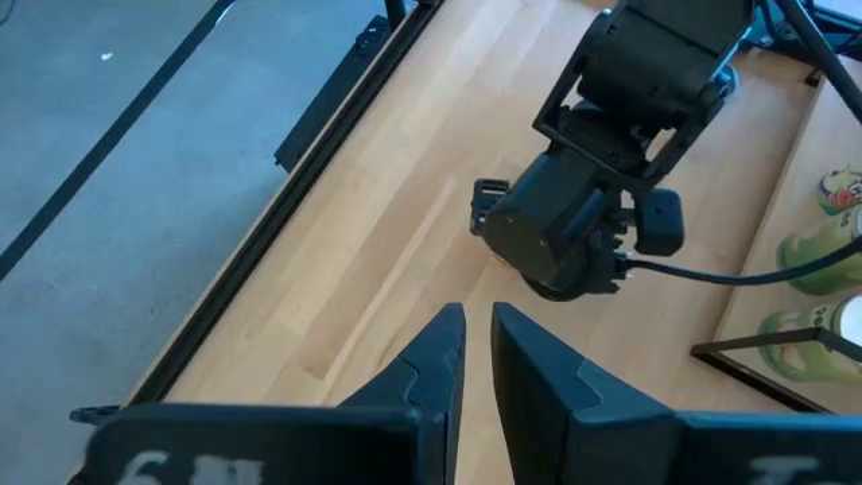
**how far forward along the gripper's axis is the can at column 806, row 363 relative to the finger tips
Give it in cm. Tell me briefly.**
Something like 22.4cm.

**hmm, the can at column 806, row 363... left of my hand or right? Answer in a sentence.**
Pretty sure it's right.

